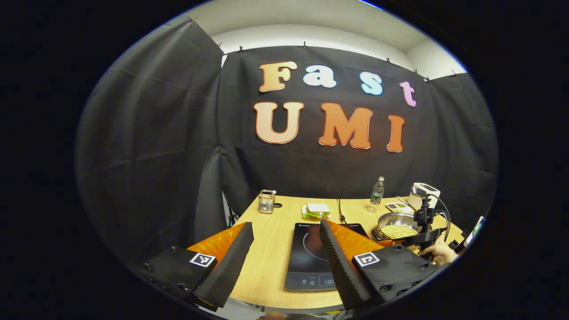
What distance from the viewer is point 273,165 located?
0.94 meters

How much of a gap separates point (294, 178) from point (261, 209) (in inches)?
14.12

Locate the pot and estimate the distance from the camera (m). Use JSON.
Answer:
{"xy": [395, 220], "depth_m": 0.458}

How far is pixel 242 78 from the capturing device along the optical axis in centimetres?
88.5

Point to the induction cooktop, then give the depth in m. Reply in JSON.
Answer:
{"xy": [309, 262], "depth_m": 0.298}

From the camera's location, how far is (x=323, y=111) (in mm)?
847

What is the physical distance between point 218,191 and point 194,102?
2.213 feet

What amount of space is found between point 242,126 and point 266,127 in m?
0.17

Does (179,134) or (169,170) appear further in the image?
(179,134)

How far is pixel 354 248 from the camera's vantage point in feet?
0.26

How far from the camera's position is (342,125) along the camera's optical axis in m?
0.84

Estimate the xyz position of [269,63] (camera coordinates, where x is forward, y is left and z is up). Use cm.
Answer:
(85.3, 12.2, 87.2)

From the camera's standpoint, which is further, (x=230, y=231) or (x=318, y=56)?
(x=318, y=56)

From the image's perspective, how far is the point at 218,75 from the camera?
2.672ft

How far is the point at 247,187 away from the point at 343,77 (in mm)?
1190

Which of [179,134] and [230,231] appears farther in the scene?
[179,134]

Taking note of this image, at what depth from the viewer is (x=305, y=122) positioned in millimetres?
872

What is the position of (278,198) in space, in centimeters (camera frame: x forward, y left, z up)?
(85.9, 3.7, -25.7)

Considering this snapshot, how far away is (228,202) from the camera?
1.03m
